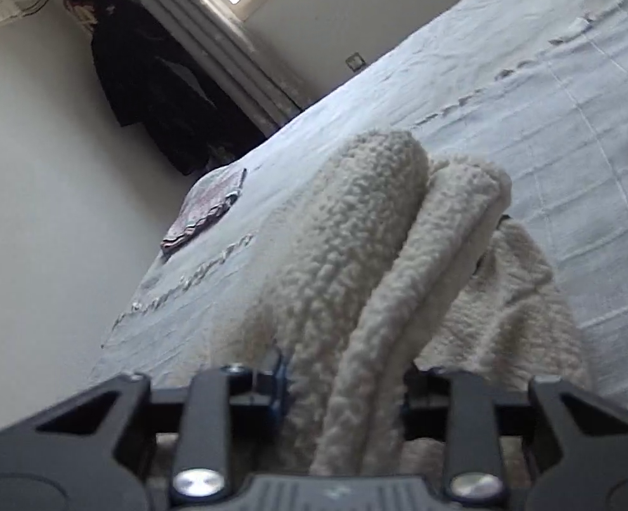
Q1. From this vantage point, how far off is pixel x=106, y=22? Round it.
A1. About 2.1 metres.

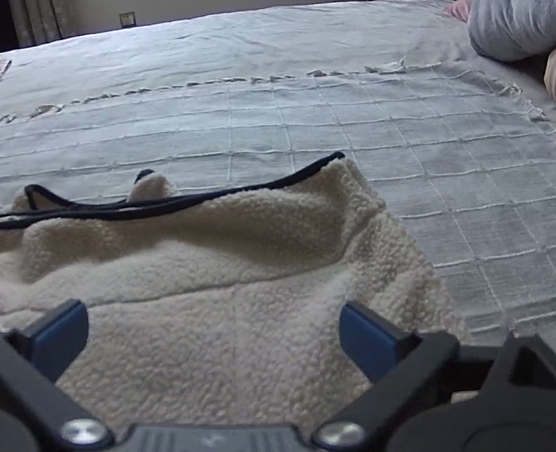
Q2. From this vantage point, how far off is pixel x=171, y=44? Round it.
A2. About 1.0 metres.

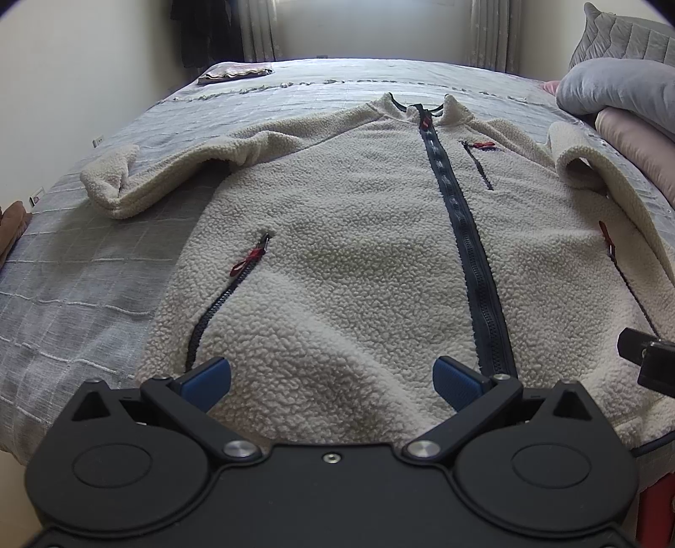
Q3. From this vantage point, how far off is pixel x=222, y=42? Round it.
A3. About 1.7 metres.

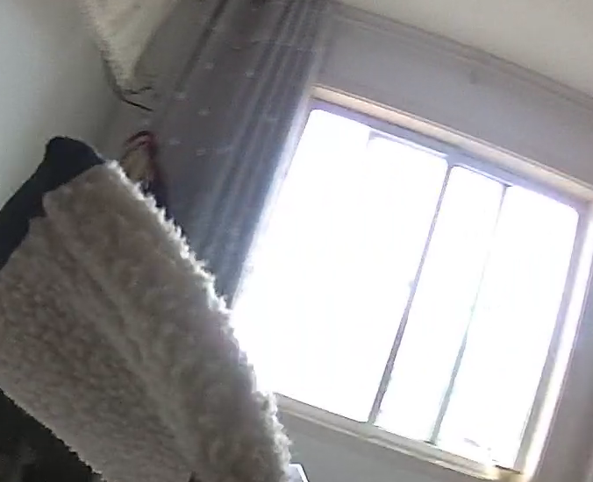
Q4. From this vantage point, how far off is pixel x=365, y=385? Round it.
A4. About 2.5 metres.

